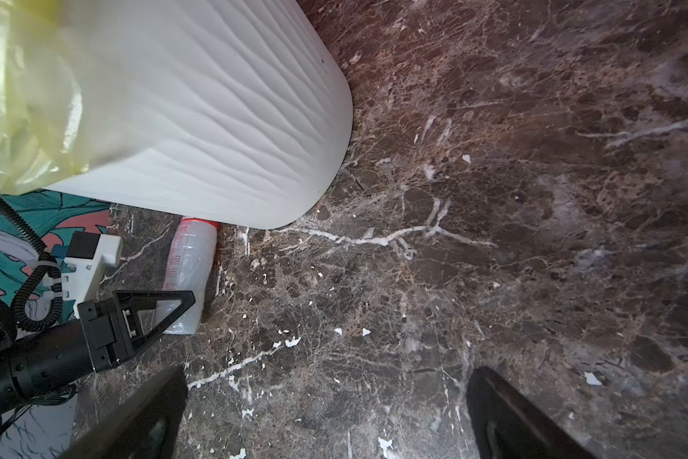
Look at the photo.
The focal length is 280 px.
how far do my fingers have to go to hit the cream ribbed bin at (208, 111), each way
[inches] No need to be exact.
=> 3 in to the left, then 3 in up, then 5 in forward
